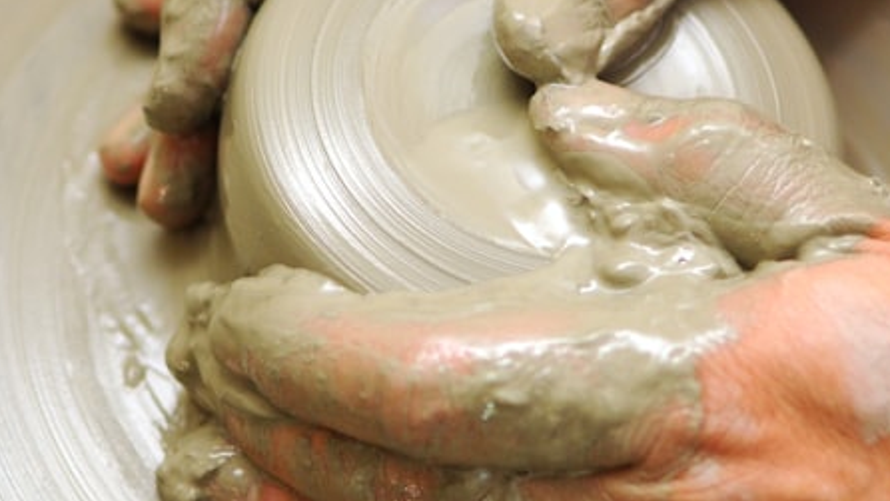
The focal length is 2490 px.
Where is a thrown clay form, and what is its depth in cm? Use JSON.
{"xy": [444, 106], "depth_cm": 41.2}
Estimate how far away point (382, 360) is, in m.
0.372
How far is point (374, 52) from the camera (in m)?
0.415
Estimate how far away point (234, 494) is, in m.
0.413
